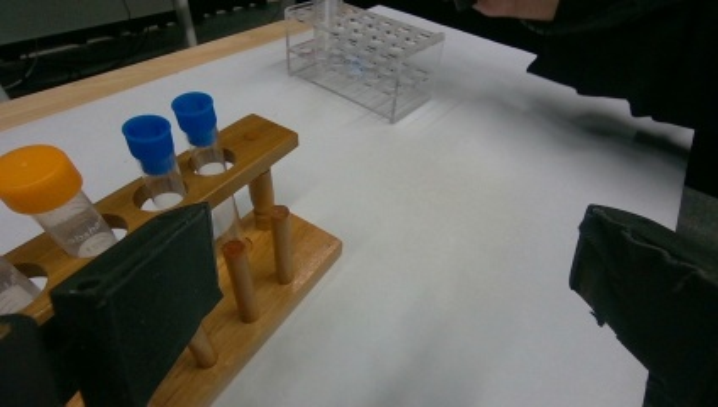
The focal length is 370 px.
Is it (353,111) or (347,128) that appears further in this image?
(353,111)

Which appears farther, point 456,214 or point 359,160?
point 359,160

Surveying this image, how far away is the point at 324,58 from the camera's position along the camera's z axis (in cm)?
39.8

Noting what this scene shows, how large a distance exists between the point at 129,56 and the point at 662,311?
2160 mm

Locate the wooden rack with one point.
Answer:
(254, 255)

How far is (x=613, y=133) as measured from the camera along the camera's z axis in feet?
1.301

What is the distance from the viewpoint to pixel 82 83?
0.430 meters

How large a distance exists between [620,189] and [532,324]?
0.609ft

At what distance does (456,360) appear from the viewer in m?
0.206

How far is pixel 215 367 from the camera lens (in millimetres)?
179

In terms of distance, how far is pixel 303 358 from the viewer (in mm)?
201

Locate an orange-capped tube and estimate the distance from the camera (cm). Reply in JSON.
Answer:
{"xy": [51, 199], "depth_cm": 11.2}

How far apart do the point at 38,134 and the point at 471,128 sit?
0.408 m

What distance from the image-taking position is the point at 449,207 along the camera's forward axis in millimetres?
296

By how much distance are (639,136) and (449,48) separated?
0.895ft

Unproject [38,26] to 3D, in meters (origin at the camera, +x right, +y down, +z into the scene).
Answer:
(-1.149, -0.636, 1.308)

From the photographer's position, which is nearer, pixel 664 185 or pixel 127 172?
pixel 127 172

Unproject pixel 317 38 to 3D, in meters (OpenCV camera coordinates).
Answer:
(-0.044, -0.175, 0.387)

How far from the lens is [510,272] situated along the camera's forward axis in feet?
0.831
